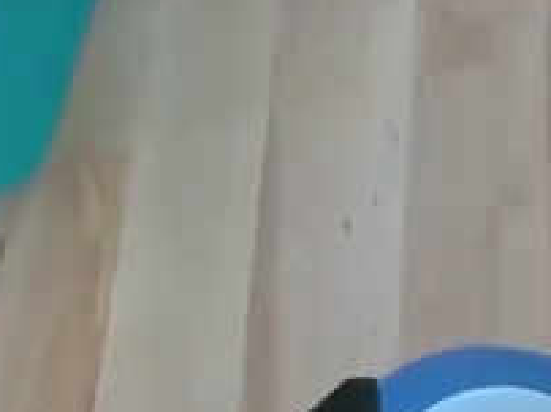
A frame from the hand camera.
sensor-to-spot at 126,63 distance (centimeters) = 31.1
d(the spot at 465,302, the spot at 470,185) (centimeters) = 3.8
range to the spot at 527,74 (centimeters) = 27.9
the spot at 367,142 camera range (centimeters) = 28.2
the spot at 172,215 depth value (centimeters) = 28.6
